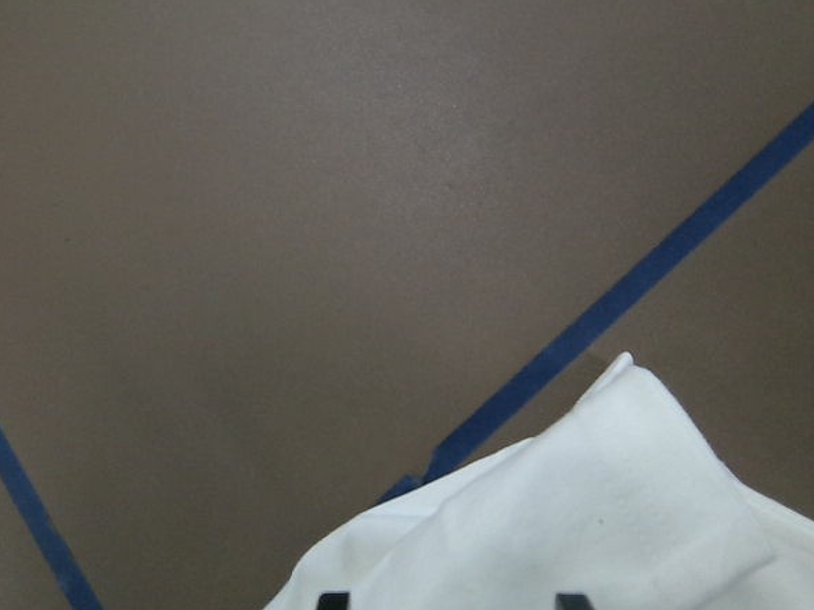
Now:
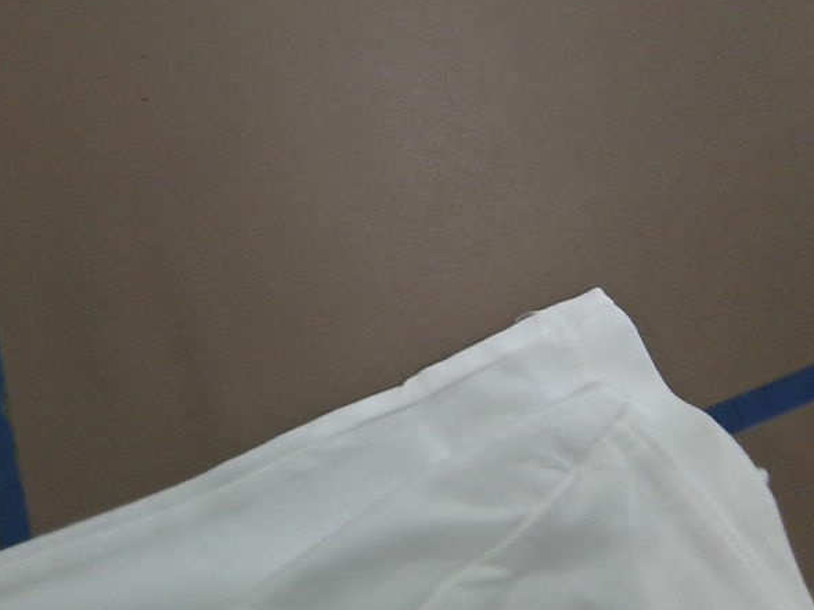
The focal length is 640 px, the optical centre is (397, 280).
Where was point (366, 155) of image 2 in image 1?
[252, 216]
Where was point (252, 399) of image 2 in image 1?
[230, 446]
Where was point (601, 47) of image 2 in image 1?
[411, 46]
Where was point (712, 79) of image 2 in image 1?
[509, 37]
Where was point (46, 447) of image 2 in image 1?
[91, 542]
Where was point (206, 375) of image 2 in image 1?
[190, 441]
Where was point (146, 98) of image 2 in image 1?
[68, 238]
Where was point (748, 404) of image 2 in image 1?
[613, 301]
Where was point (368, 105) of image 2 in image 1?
[241, 173]
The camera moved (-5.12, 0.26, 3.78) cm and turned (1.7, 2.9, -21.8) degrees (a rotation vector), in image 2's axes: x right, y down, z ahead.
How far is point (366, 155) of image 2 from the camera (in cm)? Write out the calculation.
Match in image 1: (252, 216)
Lens distortion: small
Without the rotation = (252, 216) rotated by (-1.7, -2.9, 21.8) degrees = (250, 178)
Parallax in x = 250 − 366 = -116 px
Pixels from centre = 250 − 397 = -147 px
Depth = (focal length × move right − pixels from centre × move ahead) ÷ parallax = (640 × (-5.12) − (-147) × 3.78) ÷ (-116) = (-3276.8 − (-555.66)) ÷ (-116) = -2721.14 ÷ (-116) = 23.5 cm
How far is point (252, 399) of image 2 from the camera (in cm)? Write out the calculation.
Match in image 1: (230, 446)
Lens distortion: small
Without the rotation = (230, 446) rotated by (-1.7, -2.9, 21.8) degrees = (140, 387)
Parallax in x = 140 − 252 = -112 px
Pixels from centre = 140 − 397 = -257 px
Depth = (focal length × move right − pixels from centre × move ahead) ÷ parallax = (640 × (-5.12) − (-257) × 3.78) ÷ (-112) = (-3276.8 − (-971.46)) ÷ (-112) = -2305.34 ÷ (-112) = 20.6 cm
